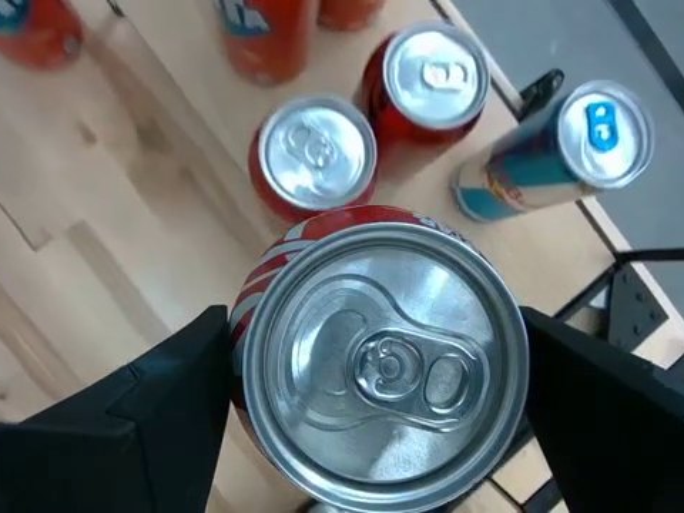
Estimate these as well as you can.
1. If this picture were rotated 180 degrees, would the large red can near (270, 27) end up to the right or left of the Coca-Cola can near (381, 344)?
right
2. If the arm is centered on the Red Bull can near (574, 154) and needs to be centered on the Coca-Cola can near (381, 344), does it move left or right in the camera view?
left
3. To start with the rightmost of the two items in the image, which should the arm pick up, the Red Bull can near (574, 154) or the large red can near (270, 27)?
the Red Bull can
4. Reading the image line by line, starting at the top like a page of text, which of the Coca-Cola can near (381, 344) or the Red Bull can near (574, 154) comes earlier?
the Red Bull can
